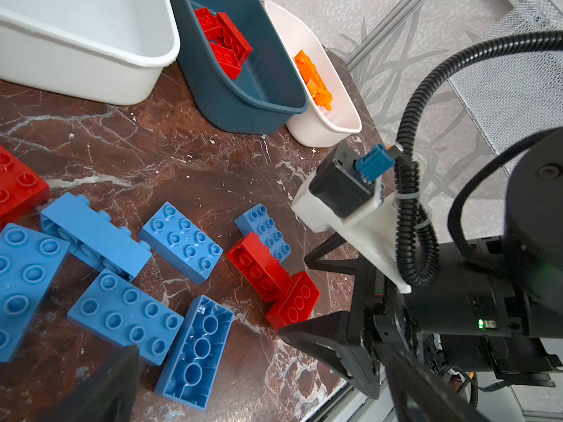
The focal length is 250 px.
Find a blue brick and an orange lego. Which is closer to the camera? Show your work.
Blue brick: at (186, 381), depth ≈ 16.2 cm
Orange lego: at (320, 94), depth ≈ 45.4 cm
Comparison: 16.2 < 45.4
Answer: blue brick
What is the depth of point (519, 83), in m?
0.546
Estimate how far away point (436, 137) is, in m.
0.700
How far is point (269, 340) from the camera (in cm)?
24.1
